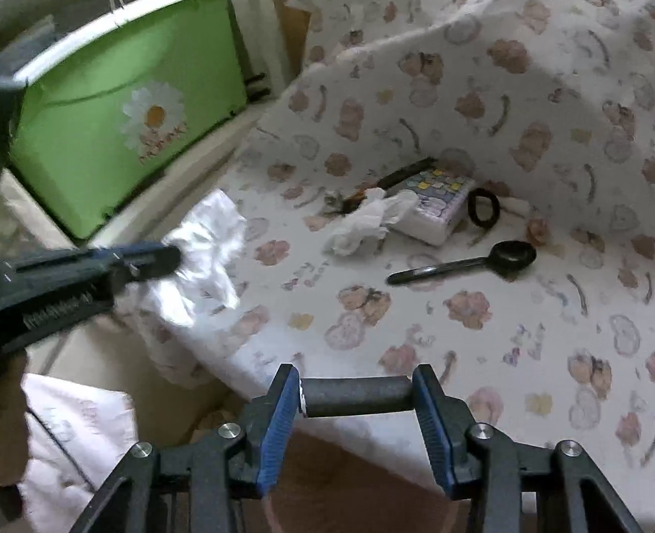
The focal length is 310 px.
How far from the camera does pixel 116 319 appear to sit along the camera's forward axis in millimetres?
350

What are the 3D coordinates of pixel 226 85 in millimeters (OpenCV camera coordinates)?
(-184, -322, 459)

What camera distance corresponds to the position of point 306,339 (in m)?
0.204

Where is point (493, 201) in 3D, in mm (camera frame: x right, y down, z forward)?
(142, -59, 236)

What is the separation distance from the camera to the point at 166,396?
47.7 centimetres

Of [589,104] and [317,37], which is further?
[317,37]

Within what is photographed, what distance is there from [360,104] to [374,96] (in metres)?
0.016

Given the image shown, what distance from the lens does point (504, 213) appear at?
240 millimetres

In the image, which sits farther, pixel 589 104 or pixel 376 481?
pixel 376 481

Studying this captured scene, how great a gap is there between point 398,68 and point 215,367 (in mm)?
285

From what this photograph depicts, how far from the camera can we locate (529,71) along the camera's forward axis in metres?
0.156

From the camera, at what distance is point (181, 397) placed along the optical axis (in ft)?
1.679

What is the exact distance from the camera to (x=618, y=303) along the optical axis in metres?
0.156

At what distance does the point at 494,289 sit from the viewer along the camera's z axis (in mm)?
195

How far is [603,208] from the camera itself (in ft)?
0.604

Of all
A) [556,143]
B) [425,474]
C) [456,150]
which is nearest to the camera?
[425,474]

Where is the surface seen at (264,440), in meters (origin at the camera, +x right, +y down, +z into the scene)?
(-0.018, 0.045, 0.071)

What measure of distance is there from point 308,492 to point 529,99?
22.30 inches

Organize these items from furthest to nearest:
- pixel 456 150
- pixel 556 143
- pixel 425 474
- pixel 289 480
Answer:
pixel 289 480
pixel 456 150
pixel 556 143
pixel 425 474

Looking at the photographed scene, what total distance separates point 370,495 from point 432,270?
0.443 meters

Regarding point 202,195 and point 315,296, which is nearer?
point 315,296

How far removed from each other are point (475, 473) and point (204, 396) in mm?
636

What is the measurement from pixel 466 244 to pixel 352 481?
46.3 centimetres
